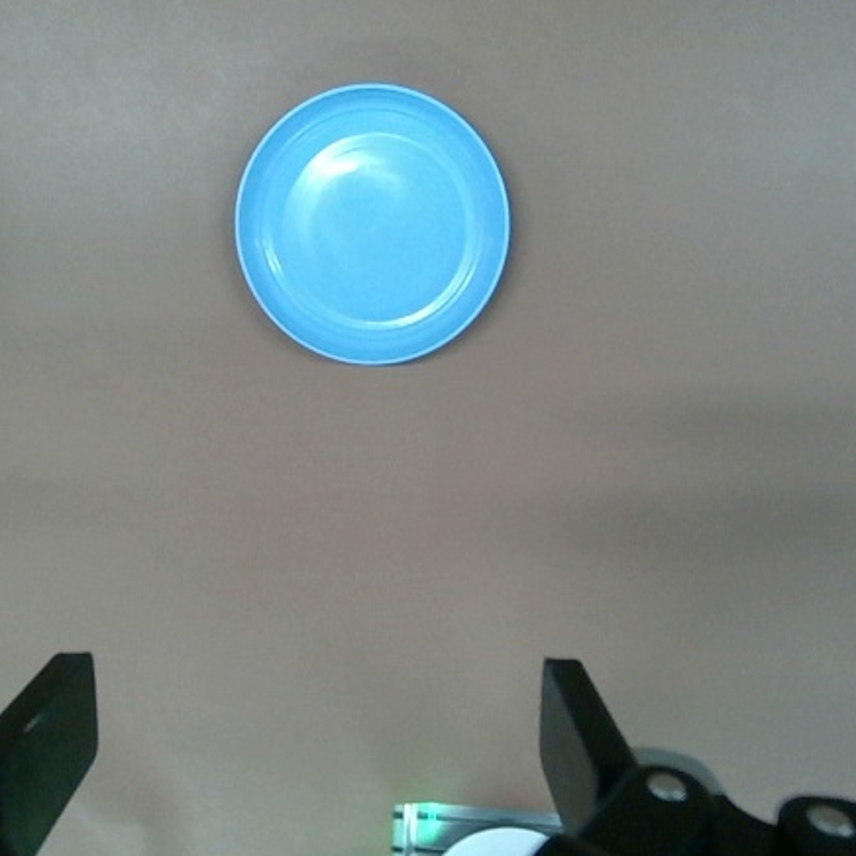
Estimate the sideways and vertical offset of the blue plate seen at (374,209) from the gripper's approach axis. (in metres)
In gripper coordinates, pointing the fingers straight at the blue plate seen at (374,209) calls for a shift of 0.013 m to the right and 0.151 m up.
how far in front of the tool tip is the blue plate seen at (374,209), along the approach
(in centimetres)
Measured along the approach axis, the fingertips are short of the blue plate seen at (374,209) by 41.3 cm.
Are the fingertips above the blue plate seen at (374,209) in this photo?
No.
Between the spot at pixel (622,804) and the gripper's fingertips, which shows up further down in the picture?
The spot at pixel (622,804) is further down in the picture.
